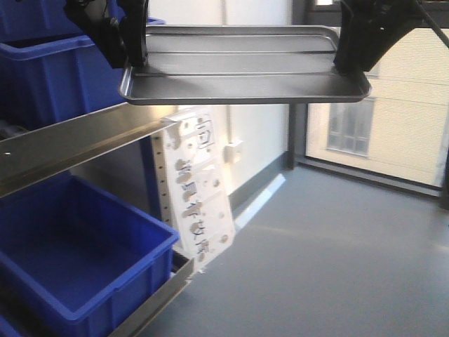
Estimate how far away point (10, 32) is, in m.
0.606
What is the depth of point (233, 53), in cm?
38.4
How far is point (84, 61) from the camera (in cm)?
71.3
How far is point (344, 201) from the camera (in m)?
1.849
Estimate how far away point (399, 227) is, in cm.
157.9
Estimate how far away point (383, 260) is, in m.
1.383
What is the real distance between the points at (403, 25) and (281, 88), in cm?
11.9
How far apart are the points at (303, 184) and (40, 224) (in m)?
1.315
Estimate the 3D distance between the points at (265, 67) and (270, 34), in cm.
7.8
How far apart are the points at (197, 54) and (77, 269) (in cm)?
89.0
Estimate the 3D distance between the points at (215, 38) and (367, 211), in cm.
153.9
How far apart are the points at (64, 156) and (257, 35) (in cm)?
52.6
